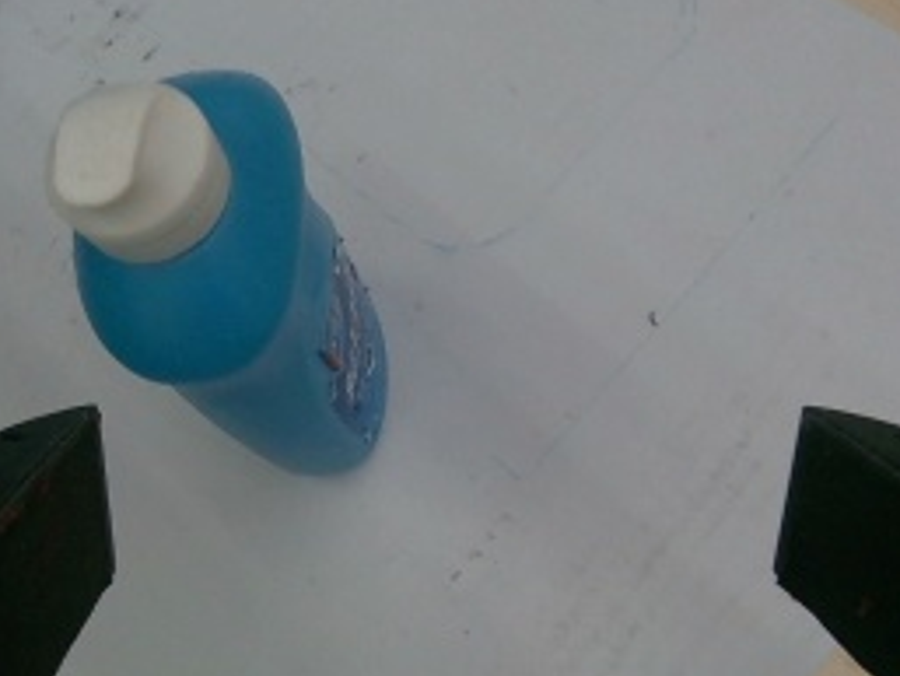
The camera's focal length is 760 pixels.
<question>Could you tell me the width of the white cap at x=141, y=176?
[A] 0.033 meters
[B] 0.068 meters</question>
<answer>A</answer>
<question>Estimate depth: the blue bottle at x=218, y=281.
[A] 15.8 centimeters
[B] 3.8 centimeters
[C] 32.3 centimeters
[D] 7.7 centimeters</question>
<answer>A</answer>
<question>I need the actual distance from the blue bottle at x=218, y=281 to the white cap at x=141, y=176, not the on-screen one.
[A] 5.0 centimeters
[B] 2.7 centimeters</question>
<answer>B</answer>
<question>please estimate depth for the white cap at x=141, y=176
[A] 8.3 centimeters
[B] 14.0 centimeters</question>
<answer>B</answer>
